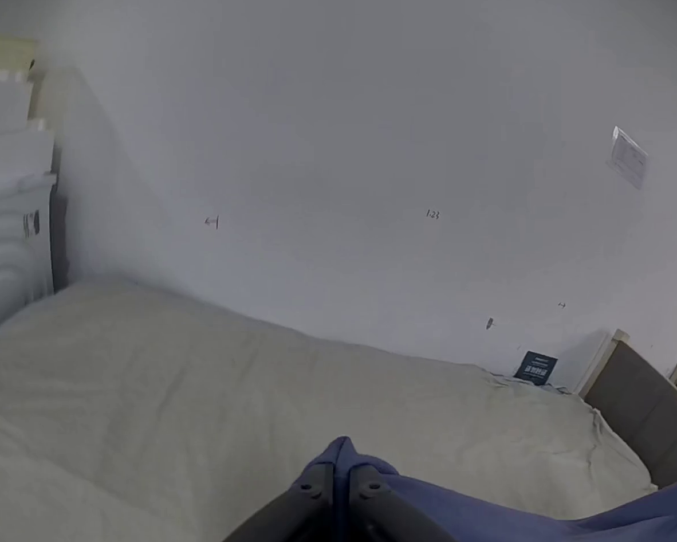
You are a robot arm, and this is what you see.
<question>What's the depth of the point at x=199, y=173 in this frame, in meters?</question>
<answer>0.929 meters</answer>
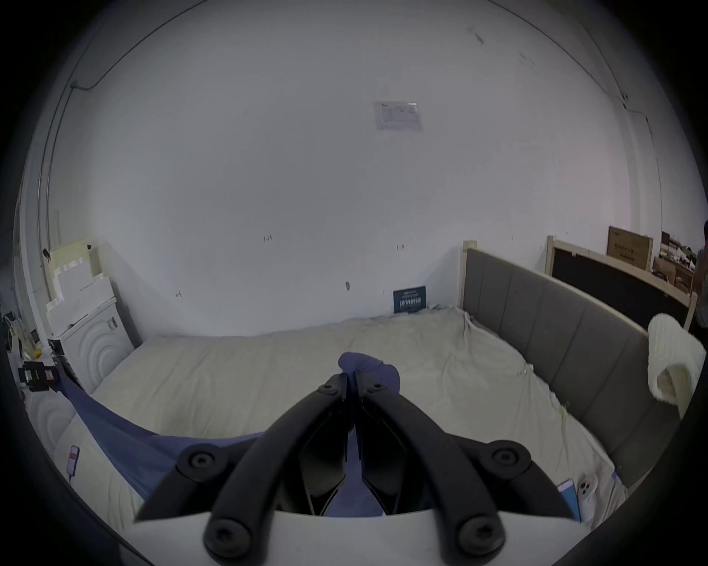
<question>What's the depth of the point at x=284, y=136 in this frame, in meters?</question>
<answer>0.757 meters</answer>
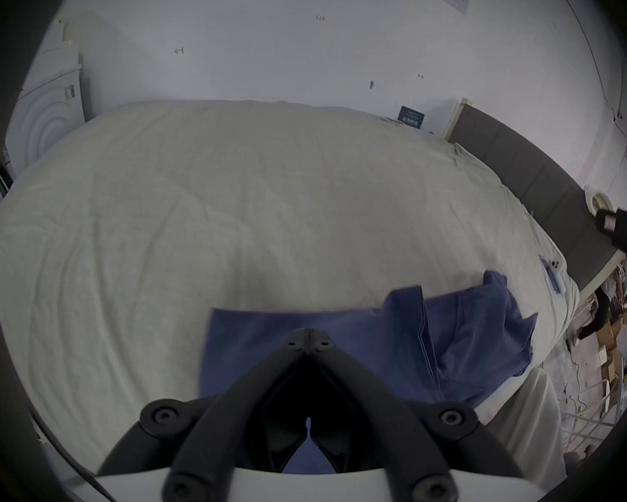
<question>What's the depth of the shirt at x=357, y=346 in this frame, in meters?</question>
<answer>0.184 meters</answer>
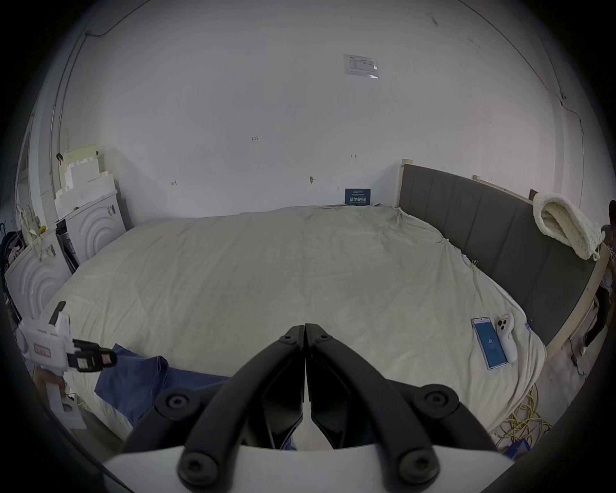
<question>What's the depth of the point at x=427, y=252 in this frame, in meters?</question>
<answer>0.586 meters</answer>
